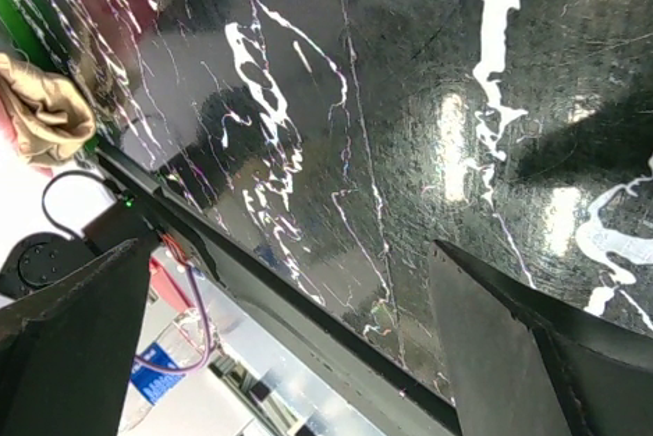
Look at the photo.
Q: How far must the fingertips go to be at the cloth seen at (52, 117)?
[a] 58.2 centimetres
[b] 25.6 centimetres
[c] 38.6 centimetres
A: c
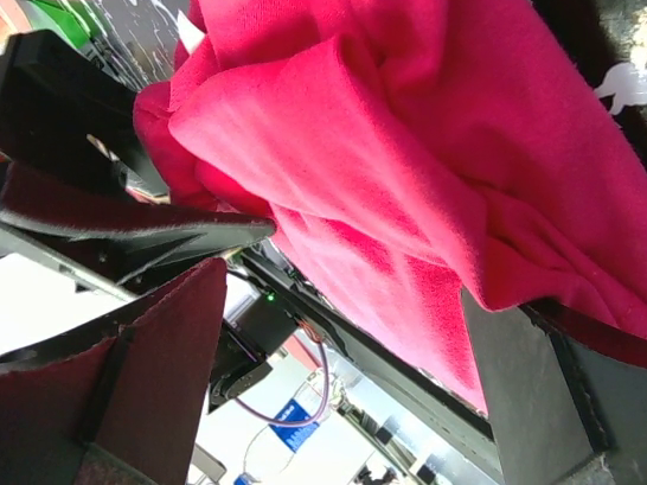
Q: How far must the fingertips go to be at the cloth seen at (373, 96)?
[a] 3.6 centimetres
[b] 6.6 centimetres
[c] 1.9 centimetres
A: b
